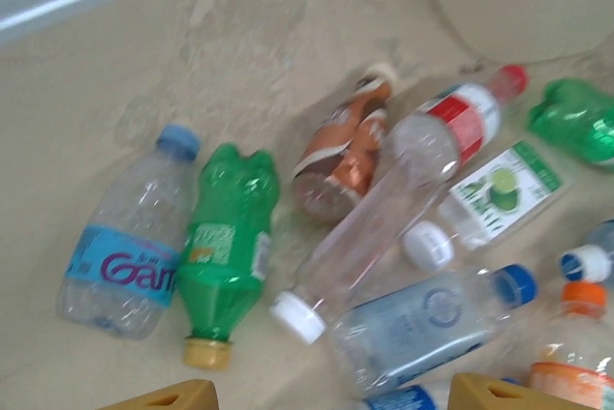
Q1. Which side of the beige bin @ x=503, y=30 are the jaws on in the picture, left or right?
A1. left

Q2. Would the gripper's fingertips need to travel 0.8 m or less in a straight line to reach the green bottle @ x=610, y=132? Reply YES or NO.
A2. YES

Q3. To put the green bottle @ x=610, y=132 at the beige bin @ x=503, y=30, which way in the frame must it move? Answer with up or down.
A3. up

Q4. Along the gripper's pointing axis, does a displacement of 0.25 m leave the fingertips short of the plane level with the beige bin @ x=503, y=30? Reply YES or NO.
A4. YES

